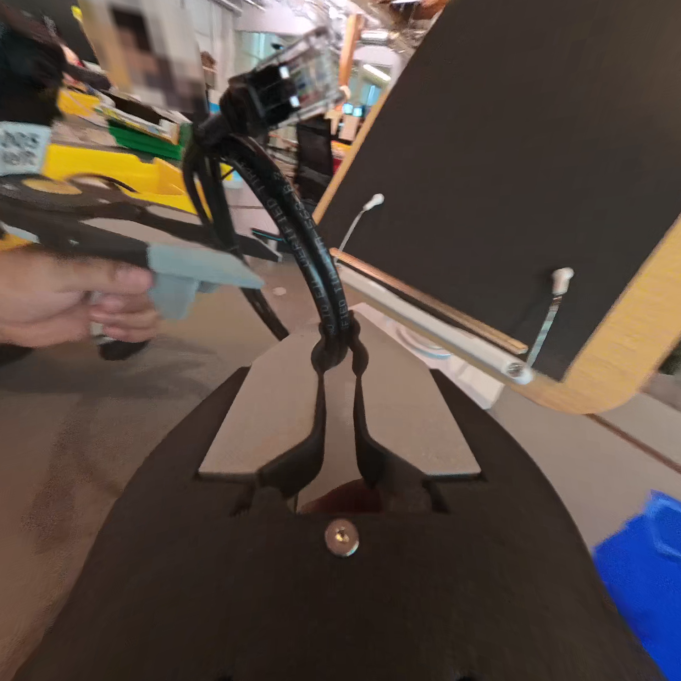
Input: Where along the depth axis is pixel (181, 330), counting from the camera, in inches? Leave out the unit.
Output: 12.1
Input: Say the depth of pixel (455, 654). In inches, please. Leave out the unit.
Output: 1.5
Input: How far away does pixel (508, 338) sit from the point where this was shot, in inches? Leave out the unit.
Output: 9.7
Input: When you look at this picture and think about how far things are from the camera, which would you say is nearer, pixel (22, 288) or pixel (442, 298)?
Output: pixel (22, 288)
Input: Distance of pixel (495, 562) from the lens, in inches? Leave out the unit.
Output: 1.8
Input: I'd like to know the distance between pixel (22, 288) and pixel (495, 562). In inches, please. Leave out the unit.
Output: 9.8
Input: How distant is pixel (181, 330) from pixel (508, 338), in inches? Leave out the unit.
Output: 12.6
